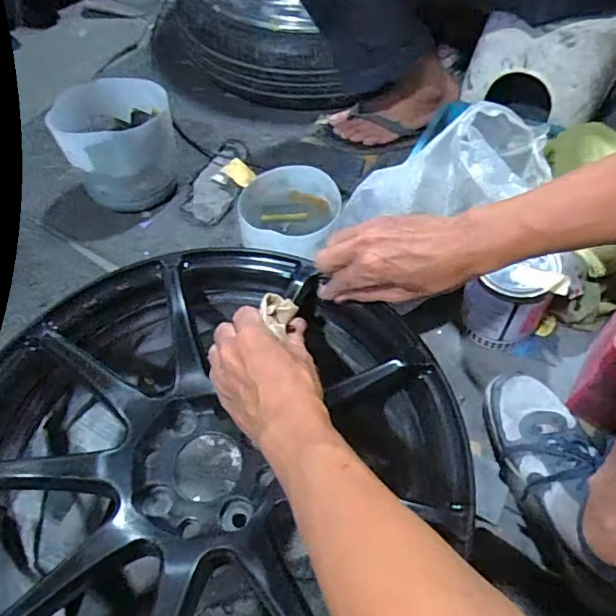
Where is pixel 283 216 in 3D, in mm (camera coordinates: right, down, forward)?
(-38, -140, 778)

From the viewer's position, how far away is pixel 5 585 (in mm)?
415

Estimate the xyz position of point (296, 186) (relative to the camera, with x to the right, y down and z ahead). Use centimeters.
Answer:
(-1.9, -19.2, 80.7)

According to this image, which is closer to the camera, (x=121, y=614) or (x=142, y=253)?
(x=121, y=614)

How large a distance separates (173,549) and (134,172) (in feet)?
1.76

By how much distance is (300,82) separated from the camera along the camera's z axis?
2.967 feet

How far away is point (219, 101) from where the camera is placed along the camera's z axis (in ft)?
3.21

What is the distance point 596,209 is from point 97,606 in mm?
586

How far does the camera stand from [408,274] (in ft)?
1.41

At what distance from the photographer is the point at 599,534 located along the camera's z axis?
496 millimetres

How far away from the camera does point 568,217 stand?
0.37 meters

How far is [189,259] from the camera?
532 mm

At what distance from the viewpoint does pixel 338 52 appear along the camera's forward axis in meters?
0.77

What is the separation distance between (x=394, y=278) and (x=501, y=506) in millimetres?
342

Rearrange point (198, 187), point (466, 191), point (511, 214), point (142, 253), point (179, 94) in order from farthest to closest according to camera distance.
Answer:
point (179, 94), point (198, 187), point (142, 253), point (466, 191), point (511, 214)

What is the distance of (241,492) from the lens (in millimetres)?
439

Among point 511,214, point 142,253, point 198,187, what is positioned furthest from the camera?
point 198,187

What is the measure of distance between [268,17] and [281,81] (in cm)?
10.1

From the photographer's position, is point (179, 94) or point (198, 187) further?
point (179, 94)

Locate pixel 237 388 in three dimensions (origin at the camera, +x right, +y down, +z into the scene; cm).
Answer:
(-5.6, 6.4, 41.0)

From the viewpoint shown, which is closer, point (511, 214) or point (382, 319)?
point (511, 214)

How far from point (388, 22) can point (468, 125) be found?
229 millimetres

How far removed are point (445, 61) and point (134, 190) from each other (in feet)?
2.37
